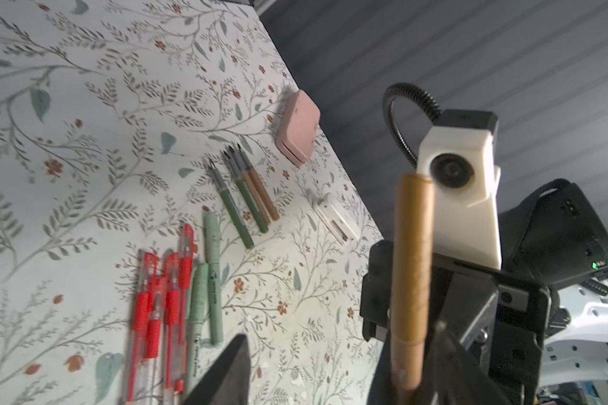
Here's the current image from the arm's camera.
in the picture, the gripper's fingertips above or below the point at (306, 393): above
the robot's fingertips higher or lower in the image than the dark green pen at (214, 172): lower
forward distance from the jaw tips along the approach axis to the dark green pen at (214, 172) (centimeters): 31
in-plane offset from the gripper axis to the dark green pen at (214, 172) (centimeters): 16 left; 11 down
